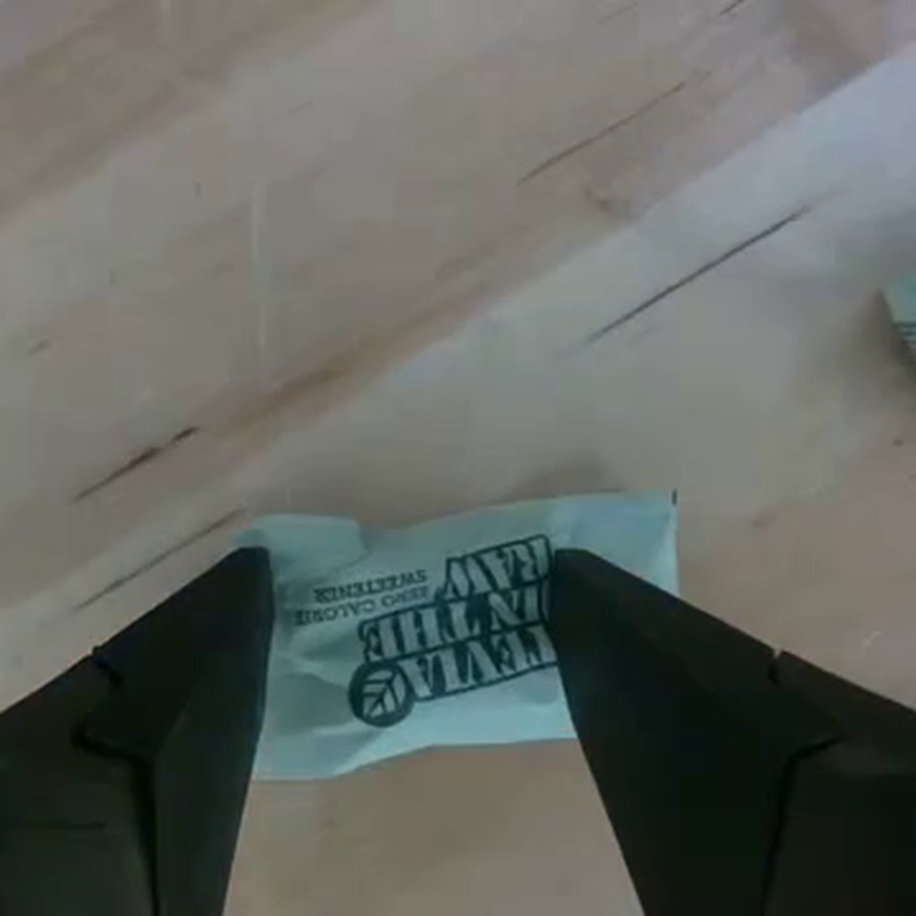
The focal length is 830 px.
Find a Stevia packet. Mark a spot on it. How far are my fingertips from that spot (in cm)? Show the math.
Where the fingertips would meet: at (430, 597), depth ≈ 10.9 cm
Stevia packet: at (456, 627), depth ≈ 10.1 cm
Ahead = object depth - fingertip depth = 10.1 - 10.9 = -0.8 cm
Right of the fingertips ≈ 0.2 cm
Down from the fingertips ≈ 0.2 cm
Straight-line distance = √(ahead² + right² + down²) = √((-0.8)² + 0.2² + 0.2²) = 0.8 cm
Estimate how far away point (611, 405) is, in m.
0.110
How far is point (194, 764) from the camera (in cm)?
7.0
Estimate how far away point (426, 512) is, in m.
0.111
